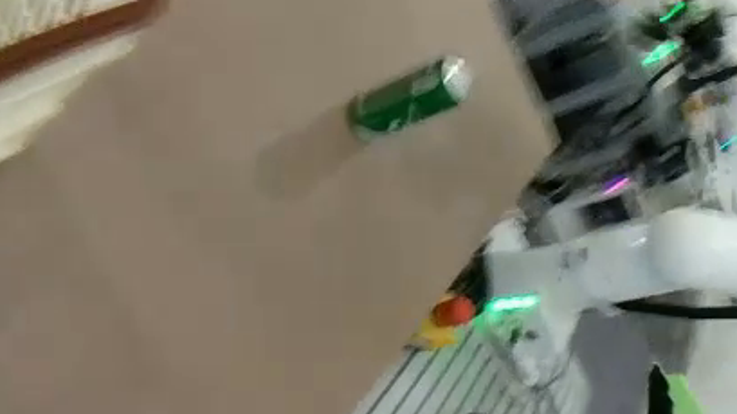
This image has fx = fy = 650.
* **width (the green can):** 0.046 metres
